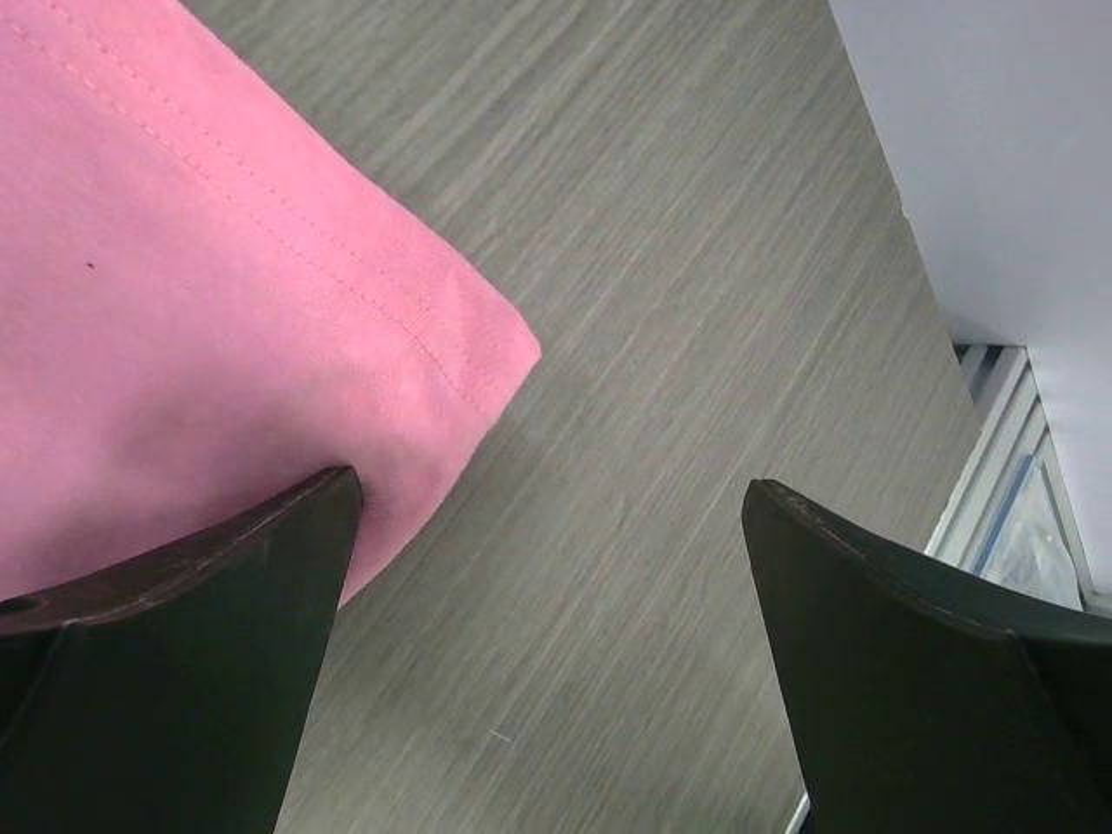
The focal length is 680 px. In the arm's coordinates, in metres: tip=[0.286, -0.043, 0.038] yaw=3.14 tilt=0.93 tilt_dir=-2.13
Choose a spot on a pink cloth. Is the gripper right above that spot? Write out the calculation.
Pink cloth: pixel (230, 320)
Where the gripper would land: (476, 473)
Gap right in the image ≈ -0.057 m
Gap up in the image ≈ 0.038 m
Image right, in the arm's axes = (cos(yaw), sin(yaw)) = (cos(3.14), sin(3.14)) = (-1.000, 0.002)
Image up, in the arm's axes = (-sin(yaw), cos(yaw)) = (-0.002, -1.000)
Move = gap right × image right + gap up × image up = -0.057 × (-1.000, 0.002) + 0.038 × (-0.002, -1.000) = (0.057, -0.038) m
Target = tip + move = (0.286, -0.043) + (0.057, -0.038) = (0.343, -0.081) m
Length of the move = √(0.057² + (-0.038)²) = 0.069 m
Lined up (within 0.02 m)? 0.069 ≥ 0.02, so no
